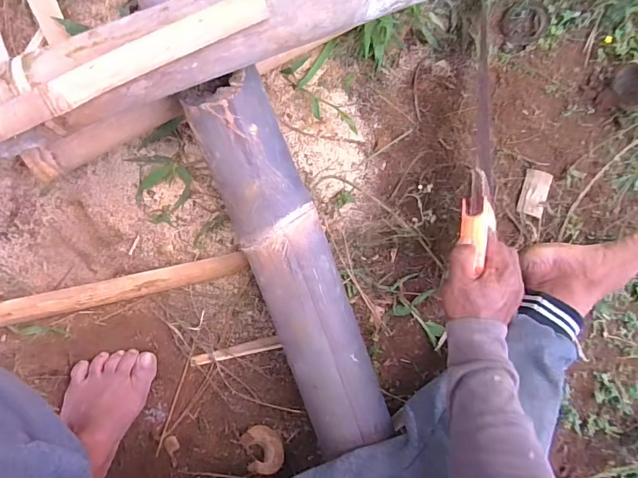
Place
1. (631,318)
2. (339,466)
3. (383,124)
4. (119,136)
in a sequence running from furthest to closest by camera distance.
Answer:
(631,318) > (383,124) > (119,136) > (339,466)

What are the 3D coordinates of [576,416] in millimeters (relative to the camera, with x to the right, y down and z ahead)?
(377, 262, 673)

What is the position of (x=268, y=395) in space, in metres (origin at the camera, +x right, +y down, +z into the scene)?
(-0.073, 0.220, 0.597)

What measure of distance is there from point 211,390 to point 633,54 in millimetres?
815

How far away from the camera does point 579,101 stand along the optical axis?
711 mm

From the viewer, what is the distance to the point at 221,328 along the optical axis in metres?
0.591

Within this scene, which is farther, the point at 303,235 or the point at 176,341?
the point at 176,341

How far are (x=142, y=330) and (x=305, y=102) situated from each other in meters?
0.401

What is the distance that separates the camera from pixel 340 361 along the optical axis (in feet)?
1.648

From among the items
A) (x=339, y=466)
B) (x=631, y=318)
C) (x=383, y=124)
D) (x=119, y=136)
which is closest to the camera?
(x=339, y=466)

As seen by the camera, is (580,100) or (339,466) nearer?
(339,466)

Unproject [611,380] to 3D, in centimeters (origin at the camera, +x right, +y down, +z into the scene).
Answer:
(44.5, 21.8, 70.6)

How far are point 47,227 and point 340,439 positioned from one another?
469mm

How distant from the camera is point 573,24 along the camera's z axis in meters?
0.701

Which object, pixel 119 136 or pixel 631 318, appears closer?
pixel 119 136

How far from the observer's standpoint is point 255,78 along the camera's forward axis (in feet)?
1.560

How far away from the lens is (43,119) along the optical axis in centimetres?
37.3

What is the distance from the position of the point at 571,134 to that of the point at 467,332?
1.379ft

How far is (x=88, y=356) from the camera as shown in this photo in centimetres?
55.4

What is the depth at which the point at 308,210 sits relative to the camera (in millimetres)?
494

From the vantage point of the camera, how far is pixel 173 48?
37.9cm

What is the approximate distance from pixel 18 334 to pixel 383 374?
0.504 metres

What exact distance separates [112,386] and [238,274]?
0.218m
